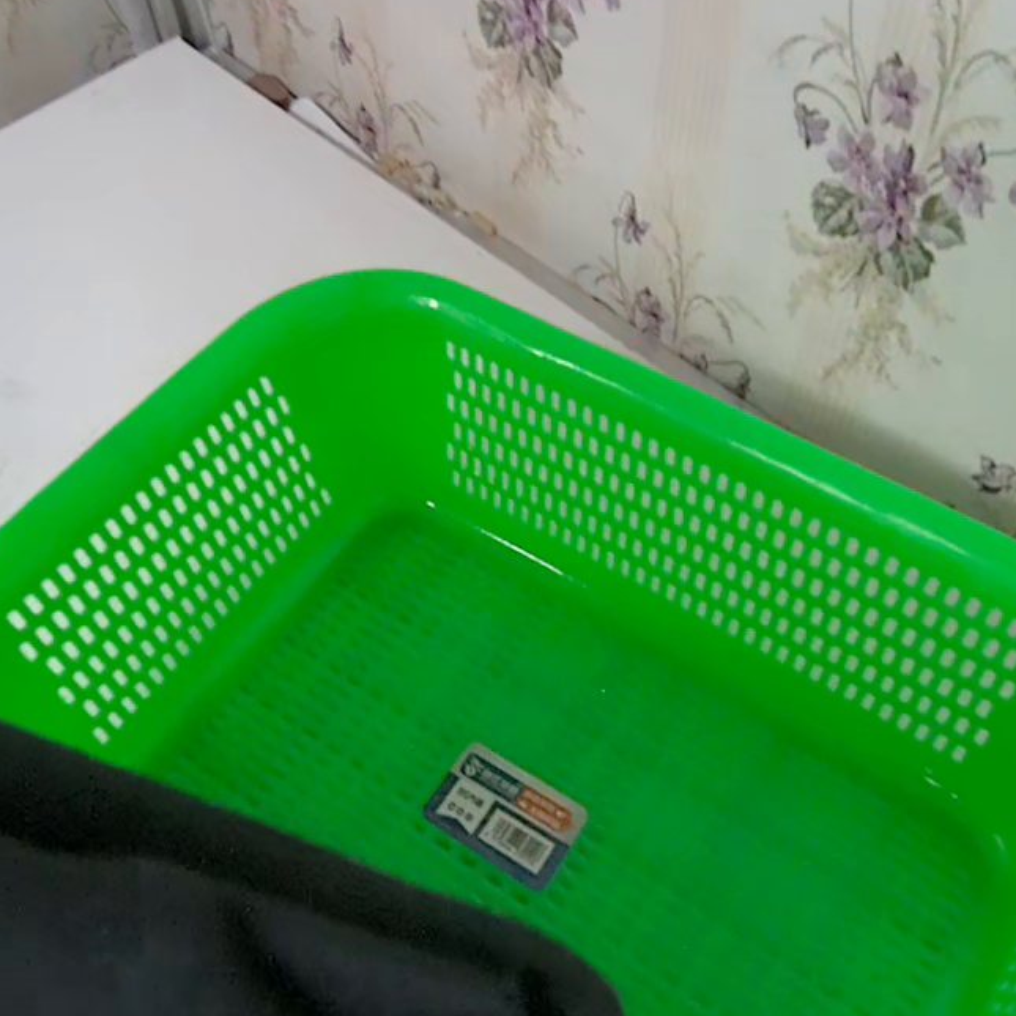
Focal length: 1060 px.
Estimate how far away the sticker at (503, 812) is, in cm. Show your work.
Physical size ≈ 5.2 cm
Endpoints: (450, 774), (566, 856)
Size in the image = sqrt((566 - 450)^2 + (856 - 774)^2) = 142 px
Distance = focal length * physical size / size in the image = 1060 * 5.2 / 142 = 38.8 cm
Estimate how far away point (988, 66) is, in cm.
37.3
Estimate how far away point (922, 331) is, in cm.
44.9
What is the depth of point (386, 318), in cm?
41.9
